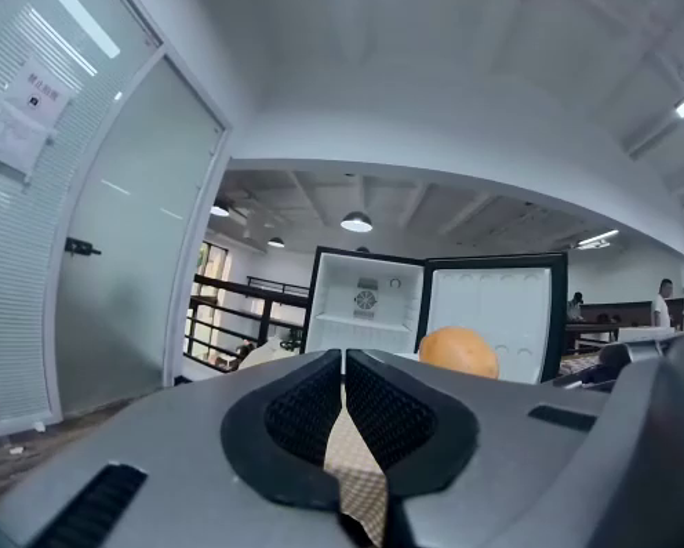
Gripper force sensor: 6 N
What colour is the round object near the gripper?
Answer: Orange
Of point <226, 257> and the small open fridge located at <368, 302>, which lies nearer to the camera? Format: JSON
Answer: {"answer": "small open fridge located at <368, 302>"}
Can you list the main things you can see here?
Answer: Gripper, open mini fridge, round fruit-like object, frosted glass door, railing, hanging lamps, people
What's the camera depth reading for point <408, 62>? [cm] Format: JSON
Answer: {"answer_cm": 162}
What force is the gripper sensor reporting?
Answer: The gripper force sensor reads 6 N.
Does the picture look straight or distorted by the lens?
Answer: Distorted, with a wide fisheye look
